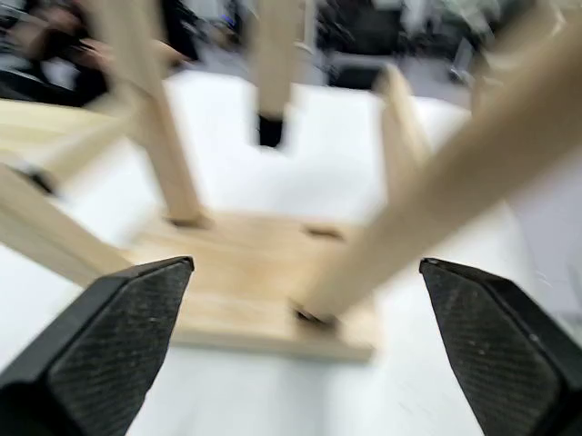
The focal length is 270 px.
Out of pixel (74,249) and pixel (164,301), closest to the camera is pixel (164,301).
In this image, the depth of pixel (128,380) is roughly 2.5 inches.
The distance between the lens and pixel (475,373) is 2.7 inches.
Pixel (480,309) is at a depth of 2.6 inches.
